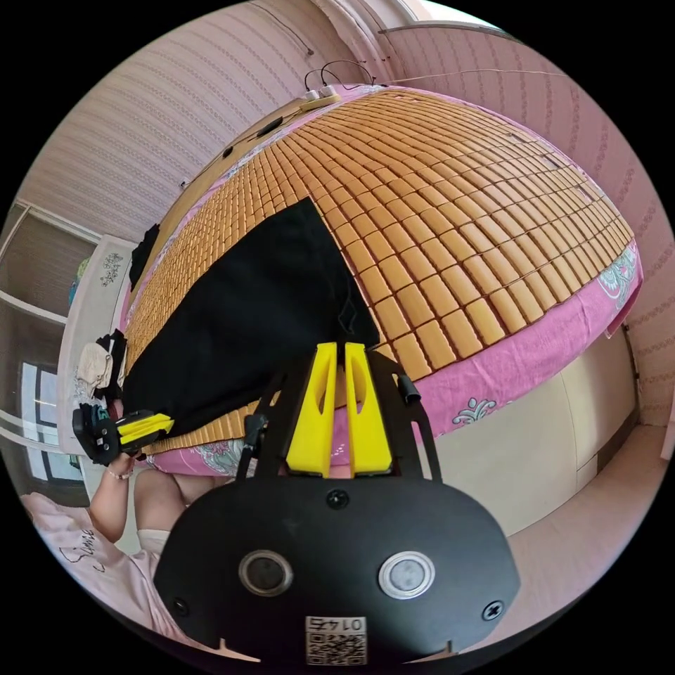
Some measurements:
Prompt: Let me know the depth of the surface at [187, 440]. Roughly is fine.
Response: From where the picture was taken, the surface at [187, 440] is about 293 mm away.

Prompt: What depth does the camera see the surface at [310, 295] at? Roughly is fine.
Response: Looking through the camera, the surface at [310, 295] is about 214 mm away.

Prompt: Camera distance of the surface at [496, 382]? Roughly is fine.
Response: In camera coordinates, the surface at [496, 382] has a depth of 136 mm.

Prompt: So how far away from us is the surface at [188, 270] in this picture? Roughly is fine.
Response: In this image, the depth of the surface at [188, 270] is roughly 433 mm.

